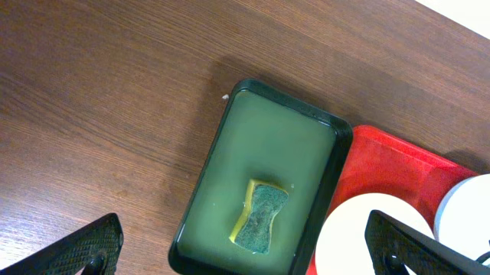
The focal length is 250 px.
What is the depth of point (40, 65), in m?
0.326
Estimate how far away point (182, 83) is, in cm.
35.8
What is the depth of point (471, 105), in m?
0.447
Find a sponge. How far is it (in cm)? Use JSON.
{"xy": [266, 197], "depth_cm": 34.5}
